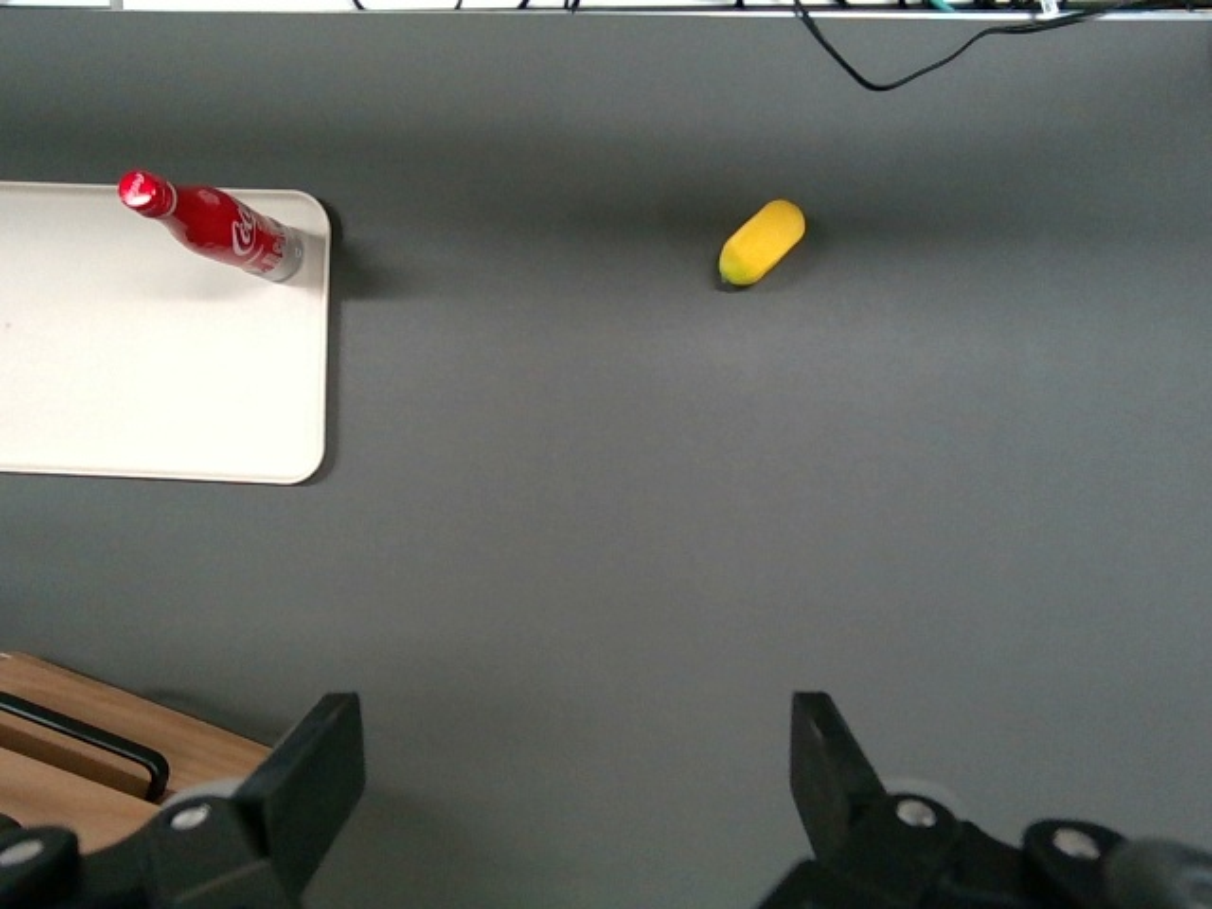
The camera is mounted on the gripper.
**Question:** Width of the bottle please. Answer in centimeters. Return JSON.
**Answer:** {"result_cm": 4.7}

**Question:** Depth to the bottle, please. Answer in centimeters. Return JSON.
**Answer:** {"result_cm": 53.8}

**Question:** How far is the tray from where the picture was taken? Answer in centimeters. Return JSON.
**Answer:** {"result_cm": 67.3}

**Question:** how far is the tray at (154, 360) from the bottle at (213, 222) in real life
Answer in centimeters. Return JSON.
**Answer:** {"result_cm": 20.6}

